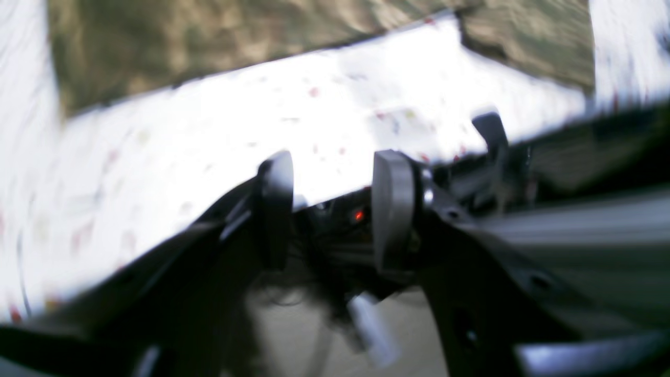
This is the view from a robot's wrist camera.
Operator: does the camera sit more than 2 metres from the spot at (282, 290)
(Y/N)
Robot: N
Operator: how far between the spot at (533, 87) and the spot at (498, 92)
I need it in m. Just the number.
Robot: 0.040
Operator: What's the spatial distance between the spot at (109, 191) and the spot at (282, 290), in m? Just the number.
Robot: 0.709
Operator: Depth estimate for the spot at (533, 87), please. I need it in m. Just the number.
Robot: 0.280
Operator: In this picture, how far from the camera is the spot at (414, 146), in m? Just the number.
Robot: 0.253
Operator: Let me check the distance from the spot at (312, 99) to the spot at (231, 166). I need it in m. Just the number.
Robot: 0.090
Operator: What's the depth to the spot at (231, 166), in m? Just the number.
Robot: 0.231
